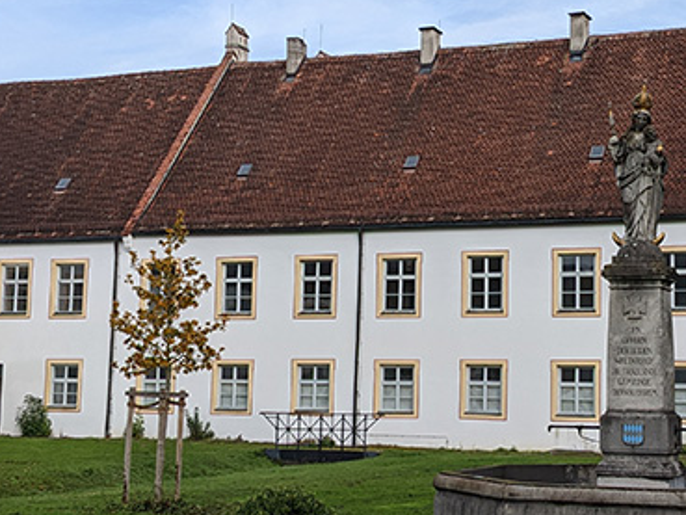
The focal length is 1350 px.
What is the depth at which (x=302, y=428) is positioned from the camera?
33.6 m

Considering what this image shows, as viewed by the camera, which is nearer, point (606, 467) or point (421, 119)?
point (606, 467)

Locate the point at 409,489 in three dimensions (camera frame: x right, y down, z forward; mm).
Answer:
(1028, 3502, 20562)

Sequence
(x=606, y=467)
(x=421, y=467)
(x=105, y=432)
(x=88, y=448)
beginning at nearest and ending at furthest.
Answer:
(x=606, y=467), (x=421, y=467), (x=88, y=448), (x=105, y=432)

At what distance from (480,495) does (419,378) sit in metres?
20.3

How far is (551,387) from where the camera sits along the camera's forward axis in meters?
31.2

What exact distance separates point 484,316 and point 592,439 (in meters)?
3.93

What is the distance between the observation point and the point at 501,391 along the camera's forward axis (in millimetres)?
31871

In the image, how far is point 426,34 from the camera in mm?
36779

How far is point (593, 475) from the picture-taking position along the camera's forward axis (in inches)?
606

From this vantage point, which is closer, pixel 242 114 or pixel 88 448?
pixel 88 448

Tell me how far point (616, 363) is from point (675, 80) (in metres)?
20.2

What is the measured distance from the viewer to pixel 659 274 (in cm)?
1344

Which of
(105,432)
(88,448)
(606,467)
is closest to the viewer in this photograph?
(606,467)

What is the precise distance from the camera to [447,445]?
106ft

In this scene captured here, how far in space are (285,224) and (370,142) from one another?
125 inches

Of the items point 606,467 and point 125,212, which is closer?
point 606,467

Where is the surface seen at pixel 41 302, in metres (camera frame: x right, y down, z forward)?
(-7.91, 1.15, 36.99)

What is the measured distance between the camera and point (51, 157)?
39.0 m

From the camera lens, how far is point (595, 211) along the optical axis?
3052 cm

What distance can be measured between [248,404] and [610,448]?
21656mm

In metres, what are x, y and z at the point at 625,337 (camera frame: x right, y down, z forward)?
(2.87, 0.82, 13.55)

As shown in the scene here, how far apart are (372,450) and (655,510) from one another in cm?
2001
